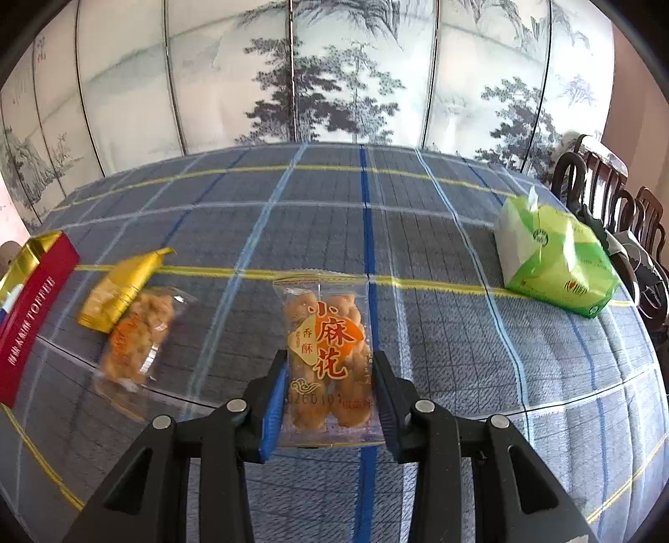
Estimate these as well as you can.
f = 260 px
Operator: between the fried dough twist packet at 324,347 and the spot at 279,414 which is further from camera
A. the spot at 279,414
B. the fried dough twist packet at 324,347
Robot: B. the fried dough twist packet at 324,347
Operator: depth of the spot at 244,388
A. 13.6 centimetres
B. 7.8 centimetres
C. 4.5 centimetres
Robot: A. 13.6 centimetres
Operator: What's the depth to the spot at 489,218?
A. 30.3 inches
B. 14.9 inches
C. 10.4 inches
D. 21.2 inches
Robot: C. 10.4 inches
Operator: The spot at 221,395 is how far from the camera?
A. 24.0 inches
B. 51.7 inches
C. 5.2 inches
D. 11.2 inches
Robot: C. 5.2 inches
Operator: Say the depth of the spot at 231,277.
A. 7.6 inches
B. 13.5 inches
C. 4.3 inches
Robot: A. 7.6 inches
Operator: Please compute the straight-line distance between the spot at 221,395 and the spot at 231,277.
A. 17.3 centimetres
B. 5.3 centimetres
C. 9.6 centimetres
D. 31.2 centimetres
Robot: C. 9.6 centimetres
